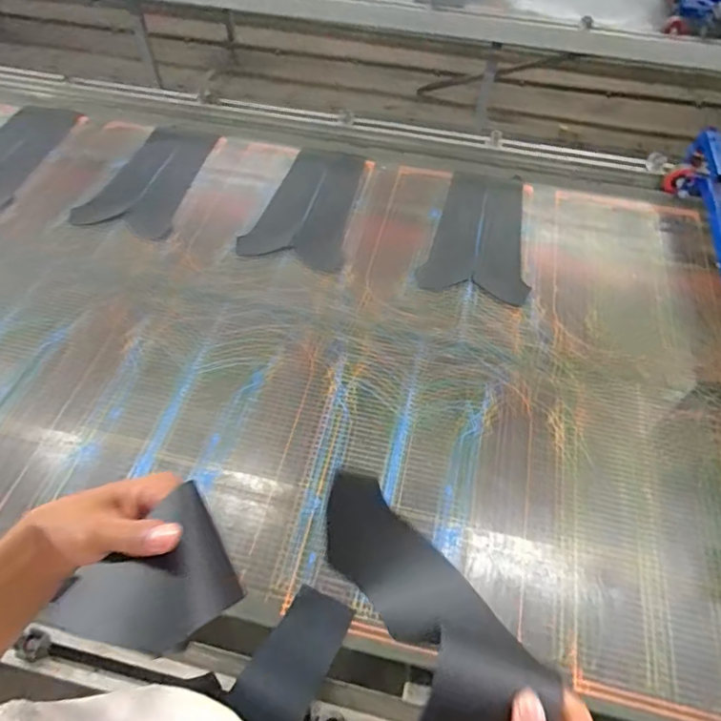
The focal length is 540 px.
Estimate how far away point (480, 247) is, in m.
1.17
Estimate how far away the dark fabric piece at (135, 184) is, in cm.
124.7
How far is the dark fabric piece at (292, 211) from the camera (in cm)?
122.1
